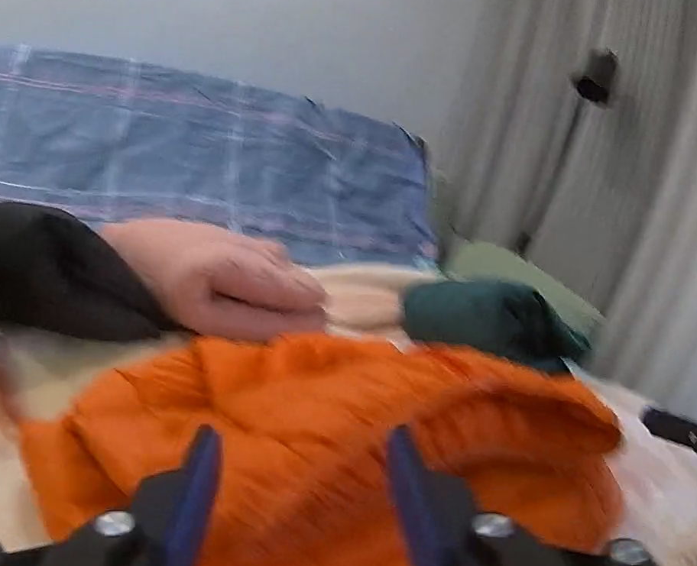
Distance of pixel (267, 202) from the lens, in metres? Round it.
~1.20 m.
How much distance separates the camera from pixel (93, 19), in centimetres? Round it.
~103 cm.
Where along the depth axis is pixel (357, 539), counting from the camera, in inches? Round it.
~8 in.
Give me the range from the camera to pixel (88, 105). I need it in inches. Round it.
~38 in.
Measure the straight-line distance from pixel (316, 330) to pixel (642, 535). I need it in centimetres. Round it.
~45 cm.
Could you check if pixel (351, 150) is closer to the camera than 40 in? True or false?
False.
